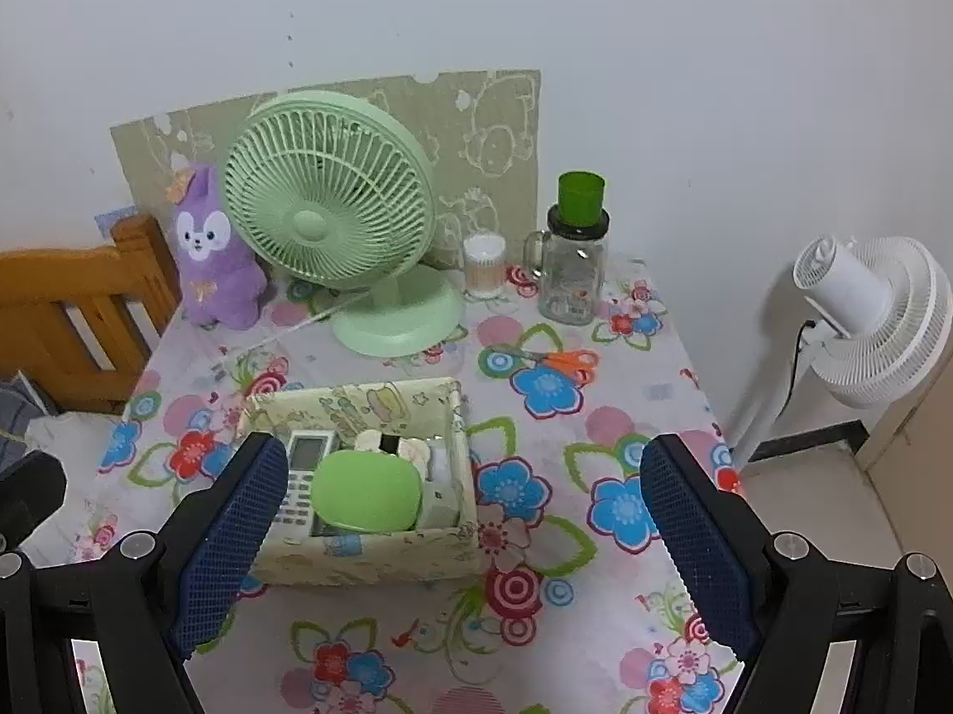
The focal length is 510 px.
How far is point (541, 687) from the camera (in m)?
0.311
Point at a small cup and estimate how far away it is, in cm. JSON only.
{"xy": [483, 266], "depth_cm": 65.1}
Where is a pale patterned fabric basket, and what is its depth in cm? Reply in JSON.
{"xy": [367, 559], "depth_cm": 33.9}
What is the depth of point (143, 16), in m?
0.478
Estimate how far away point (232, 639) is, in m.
0.340
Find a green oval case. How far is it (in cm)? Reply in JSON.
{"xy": [366, 491], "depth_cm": 39.9}
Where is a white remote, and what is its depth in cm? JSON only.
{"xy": [304, 485], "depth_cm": 40.8}
